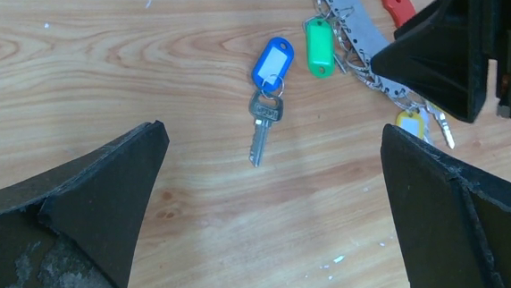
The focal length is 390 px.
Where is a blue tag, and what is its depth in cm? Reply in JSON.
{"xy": [269, 72], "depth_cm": 28.0}
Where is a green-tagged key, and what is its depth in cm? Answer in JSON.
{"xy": [319, 33], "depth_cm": 30.8}
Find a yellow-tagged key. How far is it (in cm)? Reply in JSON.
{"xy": [411, 118], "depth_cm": 32.7}
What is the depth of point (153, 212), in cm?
22.9
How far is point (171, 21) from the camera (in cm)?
26.9
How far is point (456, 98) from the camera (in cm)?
22.7
